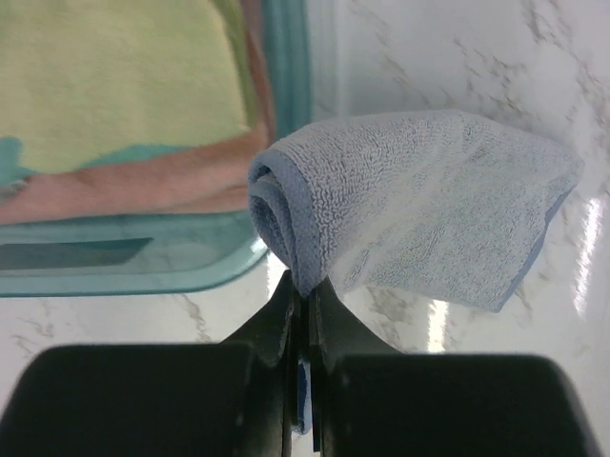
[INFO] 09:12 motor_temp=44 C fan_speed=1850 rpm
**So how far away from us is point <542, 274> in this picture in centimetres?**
Roughly 28.7 cm.

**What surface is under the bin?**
It is a shiny, pale surface with a marble-like pattern.

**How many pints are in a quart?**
Two pints

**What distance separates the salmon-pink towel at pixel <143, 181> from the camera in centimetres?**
Close to 26.2 cm.

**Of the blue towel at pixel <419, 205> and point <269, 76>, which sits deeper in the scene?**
That would be point <269, 76>.

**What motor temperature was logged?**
44 C

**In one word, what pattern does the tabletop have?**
Marbled

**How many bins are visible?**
Just one

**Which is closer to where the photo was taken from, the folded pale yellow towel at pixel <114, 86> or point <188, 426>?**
Point <188, 426> is nearer.

